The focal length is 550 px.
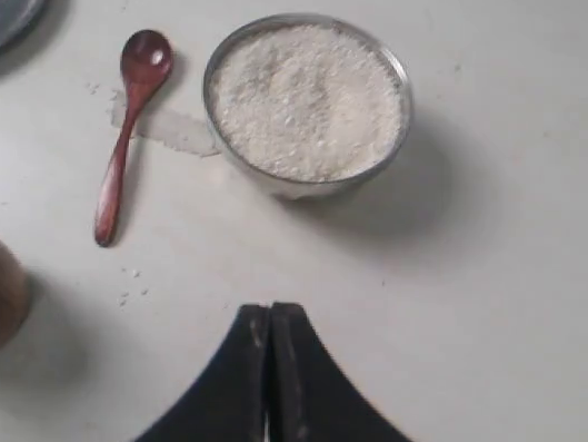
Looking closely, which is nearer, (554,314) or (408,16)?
(554,314)

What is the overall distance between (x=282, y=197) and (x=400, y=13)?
218 millimetres

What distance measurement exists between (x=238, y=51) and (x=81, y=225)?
161 mm

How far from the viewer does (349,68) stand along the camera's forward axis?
38.5 cm

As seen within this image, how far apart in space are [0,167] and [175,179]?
124 mm

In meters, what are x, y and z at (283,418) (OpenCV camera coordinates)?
(-0.001, 0.028, 0.079)

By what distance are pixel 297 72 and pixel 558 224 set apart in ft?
0.707

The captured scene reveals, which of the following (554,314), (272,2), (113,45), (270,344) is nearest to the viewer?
(270,344)

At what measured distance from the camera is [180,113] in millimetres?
419

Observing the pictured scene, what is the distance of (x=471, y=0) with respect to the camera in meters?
0.502

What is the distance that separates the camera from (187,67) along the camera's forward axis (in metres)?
0.438

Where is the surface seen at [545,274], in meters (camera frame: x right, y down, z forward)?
(0.170, 0.036, 0.384)

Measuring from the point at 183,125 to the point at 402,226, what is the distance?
7.09 inches

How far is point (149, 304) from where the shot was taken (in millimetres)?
354

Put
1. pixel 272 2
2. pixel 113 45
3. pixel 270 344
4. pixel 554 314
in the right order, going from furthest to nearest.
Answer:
pixel 272 2 > pixel 113 45 > pixel 554 314 > pixel 270 344

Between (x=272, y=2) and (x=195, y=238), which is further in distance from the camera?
(x=272, y=2)

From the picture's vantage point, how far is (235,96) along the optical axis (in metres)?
0.358

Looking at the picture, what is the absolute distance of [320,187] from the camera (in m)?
0.328

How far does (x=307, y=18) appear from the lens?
39.2cm

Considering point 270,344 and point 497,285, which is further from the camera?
point 497,285

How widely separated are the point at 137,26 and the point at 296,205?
21.2 centimetres

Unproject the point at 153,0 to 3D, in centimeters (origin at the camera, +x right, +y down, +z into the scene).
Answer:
(-12.2, -19.2, 46.8)

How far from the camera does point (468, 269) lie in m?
0.381
